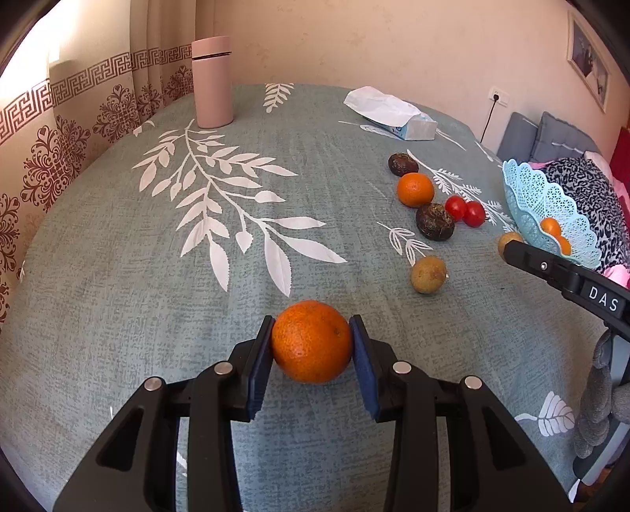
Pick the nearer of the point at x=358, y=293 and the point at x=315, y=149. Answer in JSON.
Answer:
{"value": "point at x=358, y=293"}
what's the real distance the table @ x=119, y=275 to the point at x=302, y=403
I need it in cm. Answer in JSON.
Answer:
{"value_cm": 16.2}
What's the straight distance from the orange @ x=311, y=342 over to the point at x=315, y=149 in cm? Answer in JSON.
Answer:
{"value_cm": 26.3}
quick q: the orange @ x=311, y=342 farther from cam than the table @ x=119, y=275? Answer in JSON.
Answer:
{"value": false}
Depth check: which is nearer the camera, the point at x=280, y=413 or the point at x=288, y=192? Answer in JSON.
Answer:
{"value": "point at x=280, y=413"}
